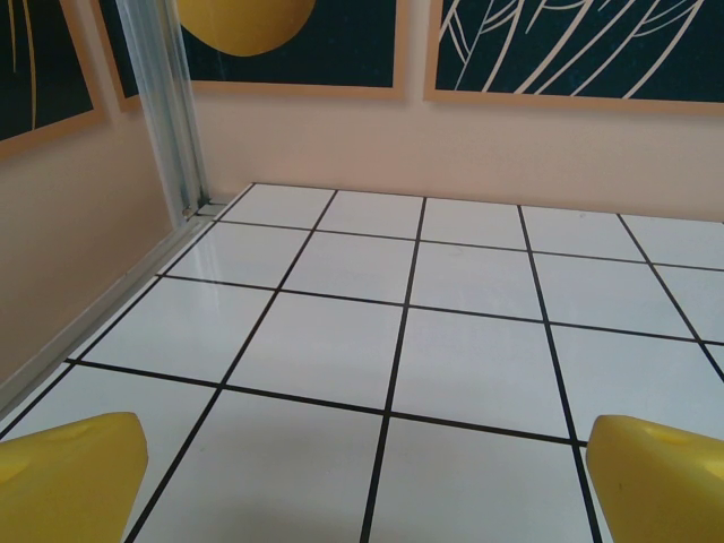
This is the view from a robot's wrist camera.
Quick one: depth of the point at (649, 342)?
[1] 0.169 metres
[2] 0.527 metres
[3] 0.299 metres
3
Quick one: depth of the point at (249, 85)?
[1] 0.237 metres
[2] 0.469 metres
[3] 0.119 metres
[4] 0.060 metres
2
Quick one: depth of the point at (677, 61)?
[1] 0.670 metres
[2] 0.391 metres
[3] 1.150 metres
2
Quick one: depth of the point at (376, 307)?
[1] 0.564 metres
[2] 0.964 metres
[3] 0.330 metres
3
